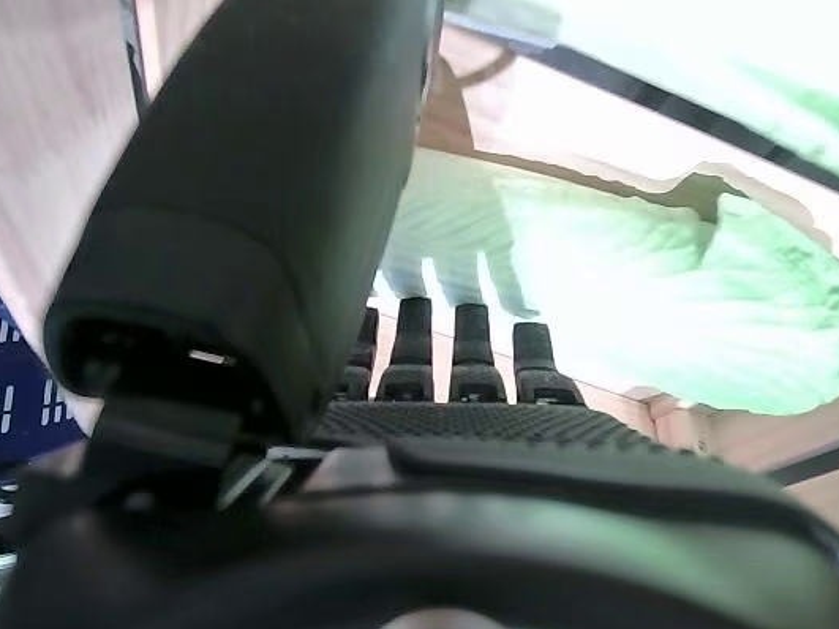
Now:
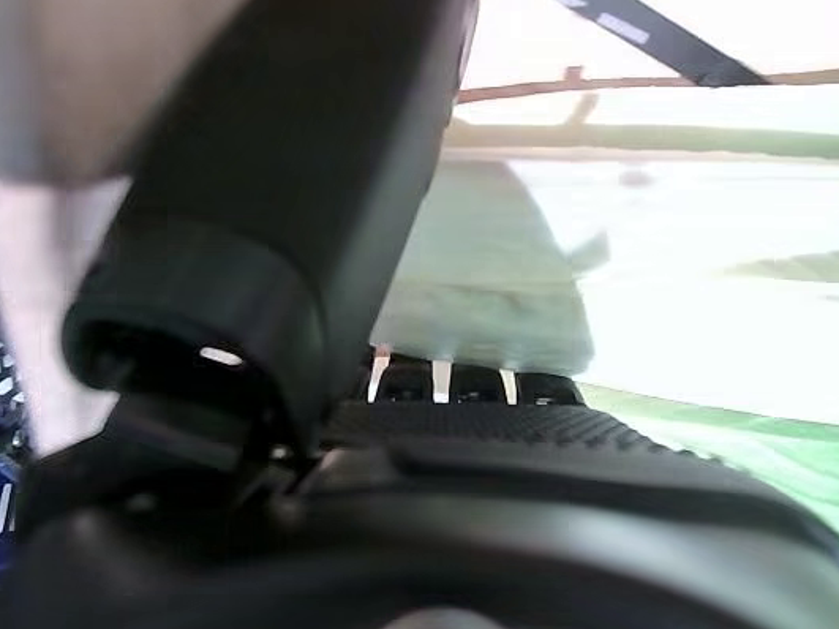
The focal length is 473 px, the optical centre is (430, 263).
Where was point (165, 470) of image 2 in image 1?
on the gripper
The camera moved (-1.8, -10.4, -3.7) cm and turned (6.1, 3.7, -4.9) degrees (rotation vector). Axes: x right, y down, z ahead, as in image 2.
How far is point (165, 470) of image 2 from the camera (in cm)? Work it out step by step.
Match in image 1: it moves with the camera, so can't triangulate
Depth ~ 4.9 cm
